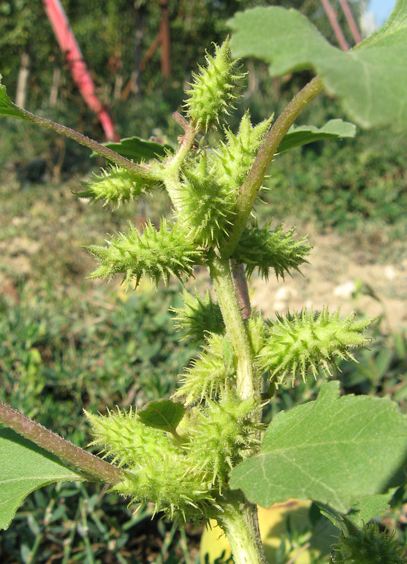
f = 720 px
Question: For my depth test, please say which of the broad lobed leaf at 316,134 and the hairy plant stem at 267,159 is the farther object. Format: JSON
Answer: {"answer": "broad lobed leaf"}

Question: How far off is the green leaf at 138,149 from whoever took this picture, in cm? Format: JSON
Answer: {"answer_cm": 19.4}

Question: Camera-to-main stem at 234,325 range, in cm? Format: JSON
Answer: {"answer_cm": 16.2}

